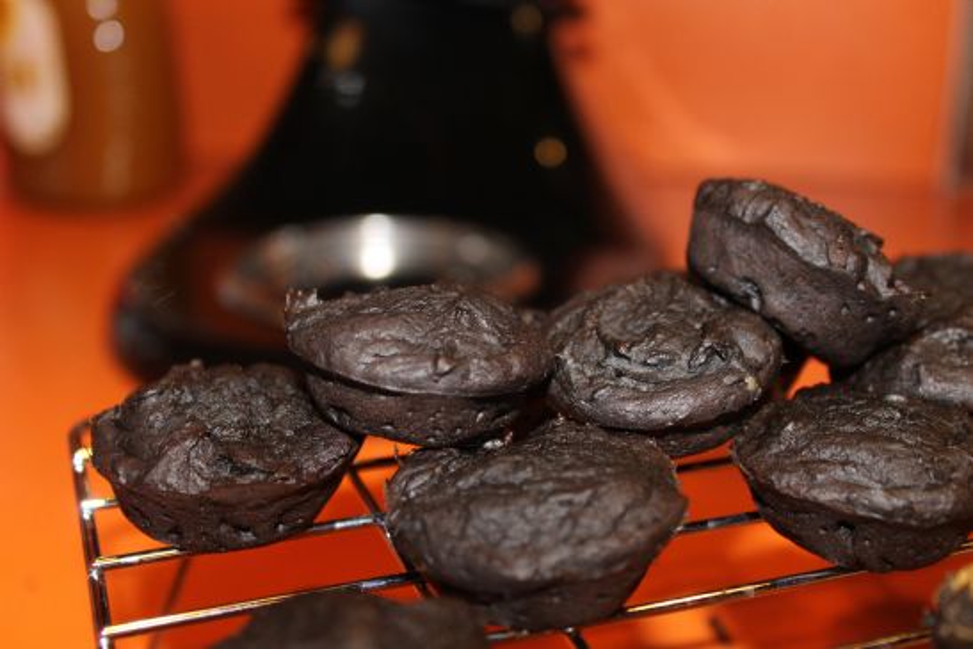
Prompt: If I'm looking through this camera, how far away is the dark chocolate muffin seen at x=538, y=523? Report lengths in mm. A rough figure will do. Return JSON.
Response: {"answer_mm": 423}

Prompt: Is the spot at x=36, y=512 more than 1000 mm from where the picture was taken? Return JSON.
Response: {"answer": false}

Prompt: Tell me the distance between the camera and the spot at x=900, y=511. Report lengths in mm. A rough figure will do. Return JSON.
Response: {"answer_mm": 439}

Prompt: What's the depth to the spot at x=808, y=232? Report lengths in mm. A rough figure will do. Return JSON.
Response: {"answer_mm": 466}

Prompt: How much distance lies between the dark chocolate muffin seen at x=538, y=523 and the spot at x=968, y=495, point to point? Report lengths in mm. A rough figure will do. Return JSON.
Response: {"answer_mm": 105}

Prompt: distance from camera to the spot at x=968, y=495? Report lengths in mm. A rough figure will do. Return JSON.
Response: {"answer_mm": 442}

